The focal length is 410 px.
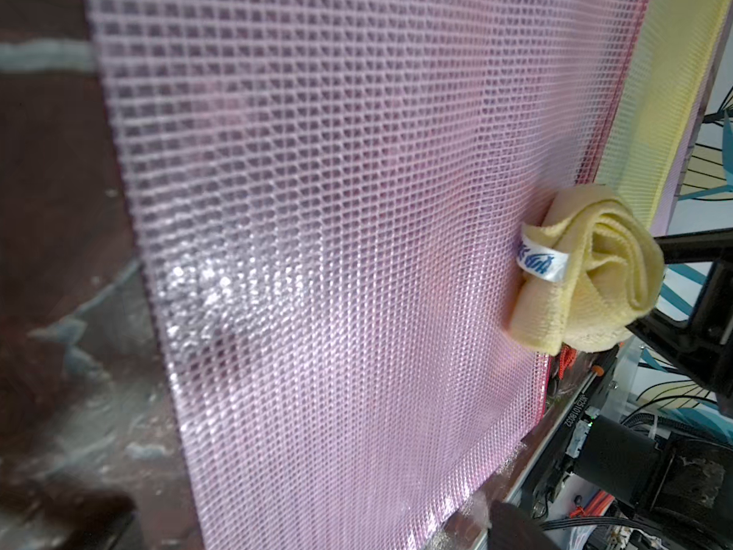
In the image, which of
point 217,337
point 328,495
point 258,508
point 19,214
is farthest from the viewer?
point 328,495

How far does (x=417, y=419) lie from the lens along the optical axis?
180 millimetres

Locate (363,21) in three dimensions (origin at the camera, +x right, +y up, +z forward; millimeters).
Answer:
(-1, 55, 97)

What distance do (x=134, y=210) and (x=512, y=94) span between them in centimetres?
13.7

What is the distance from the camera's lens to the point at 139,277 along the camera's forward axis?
7.4 centimetres

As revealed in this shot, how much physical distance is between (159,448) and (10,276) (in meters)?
0.048

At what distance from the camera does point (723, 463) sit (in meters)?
0.376

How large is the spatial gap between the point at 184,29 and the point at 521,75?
0.128 meters

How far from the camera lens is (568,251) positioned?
19.3 centimetres

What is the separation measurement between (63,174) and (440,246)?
117 mm

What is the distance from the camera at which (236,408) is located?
4.02 inches

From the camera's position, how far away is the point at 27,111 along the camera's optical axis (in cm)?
5.5

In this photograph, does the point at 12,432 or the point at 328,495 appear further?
the point at 328,495

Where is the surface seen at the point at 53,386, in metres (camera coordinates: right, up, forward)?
(-0.058, -0.019, 0.068)

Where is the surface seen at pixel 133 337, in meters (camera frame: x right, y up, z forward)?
(-0.047, -0.012, 0.077)

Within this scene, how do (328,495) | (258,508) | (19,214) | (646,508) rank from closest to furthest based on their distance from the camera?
(19,214) < (258,508) < (328,495) < (646,508)

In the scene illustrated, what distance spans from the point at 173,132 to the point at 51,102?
0.063ft

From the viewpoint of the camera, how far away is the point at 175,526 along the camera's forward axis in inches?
3.85

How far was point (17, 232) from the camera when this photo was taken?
0.058 m

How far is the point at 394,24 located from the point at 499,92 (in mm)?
60

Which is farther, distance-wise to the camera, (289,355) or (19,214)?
(289,355)

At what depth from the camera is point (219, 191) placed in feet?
0.269

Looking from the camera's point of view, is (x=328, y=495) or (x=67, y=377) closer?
(x=67, y=377)
